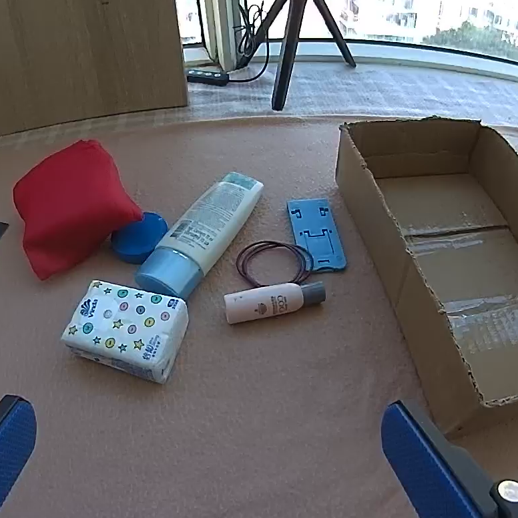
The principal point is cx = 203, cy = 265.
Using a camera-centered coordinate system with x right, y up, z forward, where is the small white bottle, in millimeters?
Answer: (45, -15, 279)
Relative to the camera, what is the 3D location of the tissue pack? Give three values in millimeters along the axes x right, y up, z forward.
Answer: (-52, -31, 264)
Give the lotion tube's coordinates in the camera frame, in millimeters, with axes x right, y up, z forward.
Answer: (-3, 37, 311)
